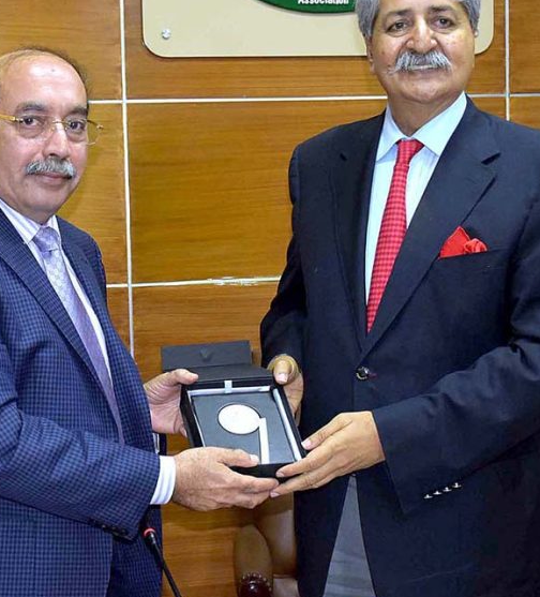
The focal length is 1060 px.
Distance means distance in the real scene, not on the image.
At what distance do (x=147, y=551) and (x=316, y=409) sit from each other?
0.46 metres

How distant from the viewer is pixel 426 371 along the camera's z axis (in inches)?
81.4

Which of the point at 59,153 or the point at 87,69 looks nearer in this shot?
the point at 59,153

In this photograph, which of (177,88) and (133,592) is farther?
(177,88)

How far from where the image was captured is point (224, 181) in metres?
3.47

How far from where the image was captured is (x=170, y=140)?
3.42 meters

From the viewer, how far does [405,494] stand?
2.01m

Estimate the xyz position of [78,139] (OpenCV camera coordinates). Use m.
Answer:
(-0.40, -0.33, 2.19)

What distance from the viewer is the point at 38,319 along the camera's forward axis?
1.97 metres

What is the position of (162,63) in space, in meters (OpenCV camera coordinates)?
(-0.34, -0.75, 3.38)

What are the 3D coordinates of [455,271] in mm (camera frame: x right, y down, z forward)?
(356, -51, 2038)

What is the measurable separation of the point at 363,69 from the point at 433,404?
1.80 meters

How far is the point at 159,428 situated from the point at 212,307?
3.49 ft

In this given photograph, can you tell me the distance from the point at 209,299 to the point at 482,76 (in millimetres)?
1195

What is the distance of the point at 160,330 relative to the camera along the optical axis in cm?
348

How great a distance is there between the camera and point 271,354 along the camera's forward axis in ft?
7.85

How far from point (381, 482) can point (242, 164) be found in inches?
64.4

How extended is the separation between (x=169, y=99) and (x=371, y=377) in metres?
1.63

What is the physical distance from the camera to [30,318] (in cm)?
196

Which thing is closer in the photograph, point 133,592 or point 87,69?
point 133,592

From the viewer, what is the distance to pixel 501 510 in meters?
2.07
